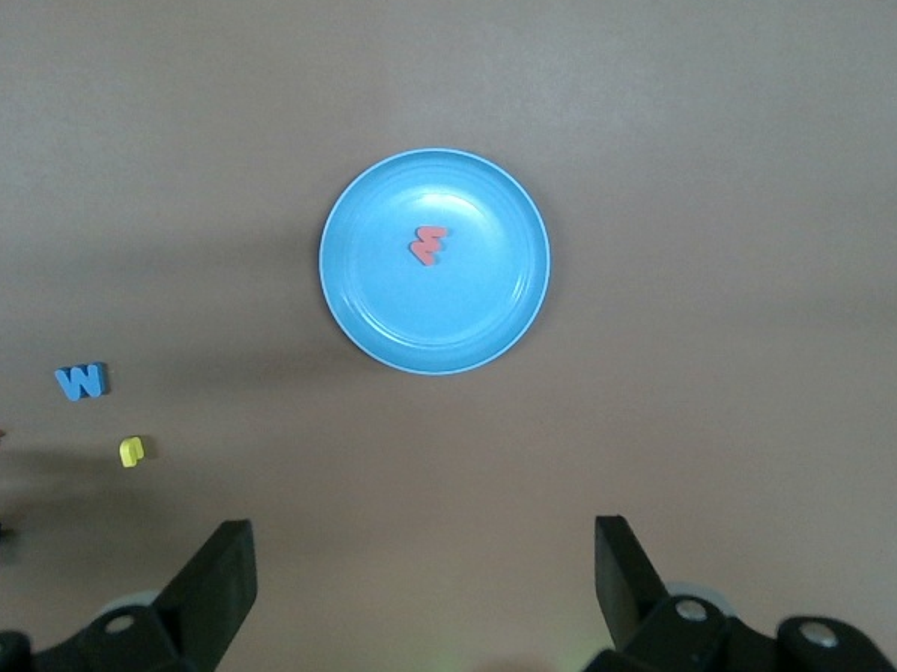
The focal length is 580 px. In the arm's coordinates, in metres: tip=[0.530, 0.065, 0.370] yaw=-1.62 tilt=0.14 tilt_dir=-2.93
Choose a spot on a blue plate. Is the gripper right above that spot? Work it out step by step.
Blue plate: pixel (436, 256)
Going straight down, the gripper lands at: (433, 280)
Offset right in the image ~ 0.004 m
Offset up in the image ~ 0.021 m
Image right, in the arm's axes = (cos(yaw), sin(yaw)) = (cos(-1.62), sin(-1.62)) = (-0.049, -0.999)
Image up, in the arm's axes = (-sin(yaw), cos(yaw)) = (0.999, -0.049)
Move = offset right * image right + offset up * image up = 0.004 * (-0.049, -0.999) + 0.021 * (0.999, -0.049) = (0.021, -0.005) m
Goal = tip + move = (0.530, 0.065) + (0.021, -0.005) = (0.551, 0.060) m
Distance to move = sqrt(0.021**2 + (-0.005)**2) = 0.022 m
Lined up (within 0.02 m)? 0.022 >= 0.02, so no
